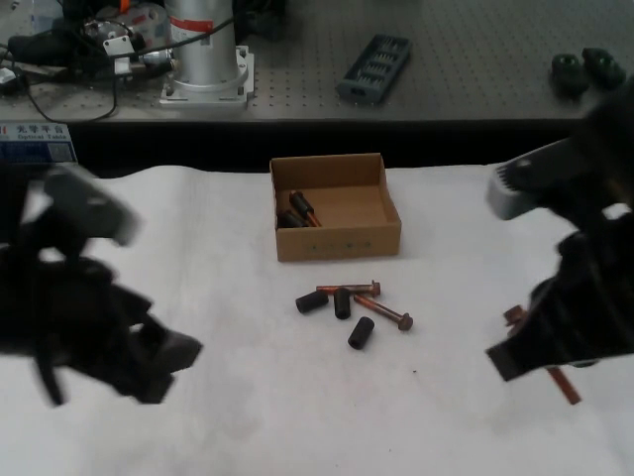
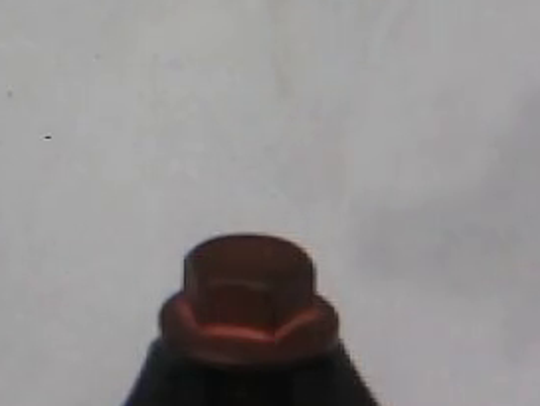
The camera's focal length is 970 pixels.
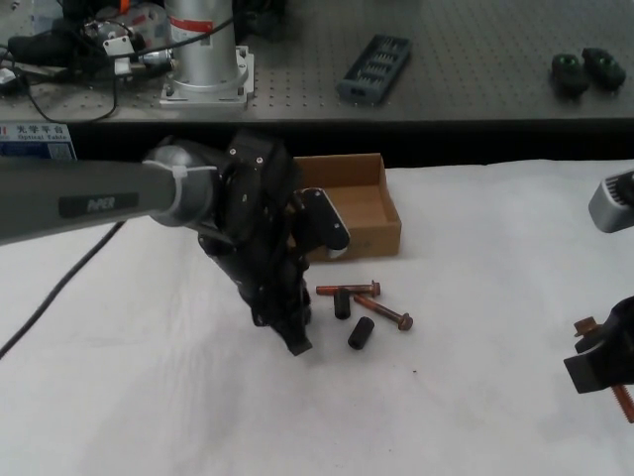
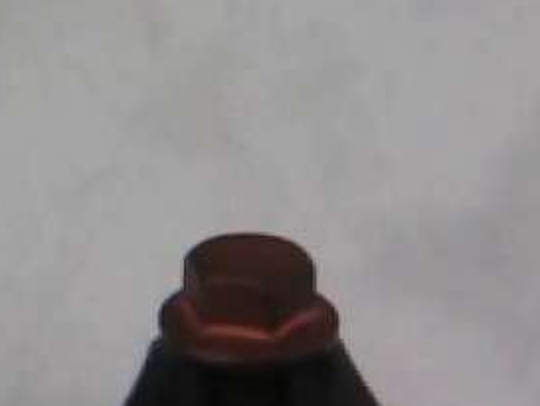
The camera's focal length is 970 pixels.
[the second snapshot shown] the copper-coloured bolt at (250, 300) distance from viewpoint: 107 mm
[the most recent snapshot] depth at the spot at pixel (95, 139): 306 mm
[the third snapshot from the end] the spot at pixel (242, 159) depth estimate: 307 mm
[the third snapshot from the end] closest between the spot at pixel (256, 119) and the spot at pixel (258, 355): The spot at pixel (258, 355)
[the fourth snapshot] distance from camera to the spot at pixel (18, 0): 311 mm
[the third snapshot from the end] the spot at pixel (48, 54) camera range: 306 mm
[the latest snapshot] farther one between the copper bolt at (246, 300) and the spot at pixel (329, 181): The spot at pixel (329, 181)
